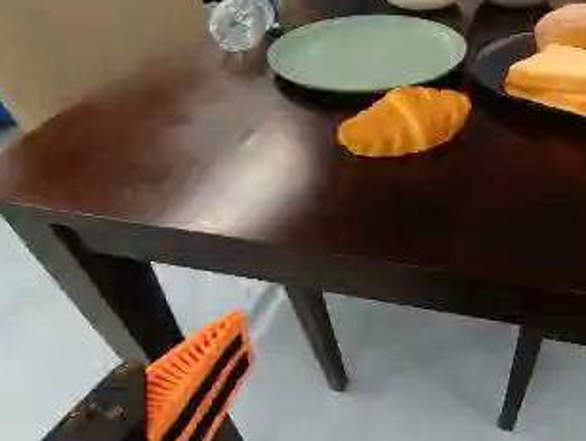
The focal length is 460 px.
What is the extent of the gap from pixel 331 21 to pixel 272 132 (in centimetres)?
28.8

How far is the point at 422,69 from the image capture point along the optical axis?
55.1 cm

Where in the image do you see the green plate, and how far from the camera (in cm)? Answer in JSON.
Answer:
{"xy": [369, 56], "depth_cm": 60.4}

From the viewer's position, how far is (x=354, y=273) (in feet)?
1.154

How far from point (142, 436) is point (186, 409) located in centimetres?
2.0

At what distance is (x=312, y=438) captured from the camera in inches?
37.77

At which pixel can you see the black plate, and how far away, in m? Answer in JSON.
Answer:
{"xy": [499, 50], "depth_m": 0.554}

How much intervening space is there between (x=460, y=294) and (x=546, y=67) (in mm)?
274

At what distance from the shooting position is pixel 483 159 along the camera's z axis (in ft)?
1.299

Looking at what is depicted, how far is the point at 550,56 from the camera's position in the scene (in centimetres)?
45.0

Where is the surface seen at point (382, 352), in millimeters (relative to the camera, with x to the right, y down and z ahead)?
(205, 308, 1058)

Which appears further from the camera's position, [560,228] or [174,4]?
[174,4]

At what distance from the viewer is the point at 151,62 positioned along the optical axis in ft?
2.265

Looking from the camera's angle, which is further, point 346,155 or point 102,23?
point 102,23

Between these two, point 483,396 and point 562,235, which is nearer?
point 562,235

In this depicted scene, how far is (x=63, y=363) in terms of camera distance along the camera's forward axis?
4.167 feet

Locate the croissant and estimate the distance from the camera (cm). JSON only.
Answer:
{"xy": [403, 121], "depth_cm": 41.1}

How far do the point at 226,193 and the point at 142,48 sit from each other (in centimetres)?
71.5

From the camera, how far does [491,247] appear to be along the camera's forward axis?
312 mm

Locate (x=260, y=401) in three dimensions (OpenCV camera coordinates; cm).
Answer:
(-6.4, 39.3, 105.4)

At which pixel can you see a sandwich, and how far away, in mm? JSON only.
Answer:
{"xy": [577, 79], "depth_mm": 389}

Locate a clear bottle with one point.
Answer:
[243, 16]

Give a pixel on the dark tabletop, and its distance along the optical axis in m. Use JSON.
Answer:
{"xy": [247, 191], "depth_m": 0.422}
